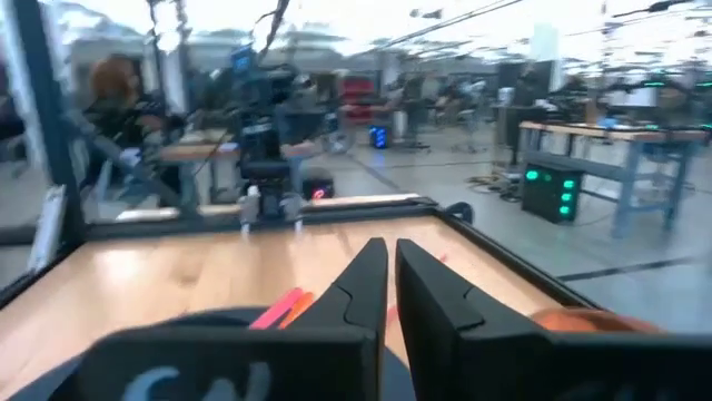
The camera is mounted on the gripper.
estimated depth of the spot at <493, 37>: 404 centimeters
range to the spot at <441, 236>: 70 centimeters
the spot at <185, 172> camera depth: 157 centimeters
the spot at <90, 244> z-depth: 63 centimeters
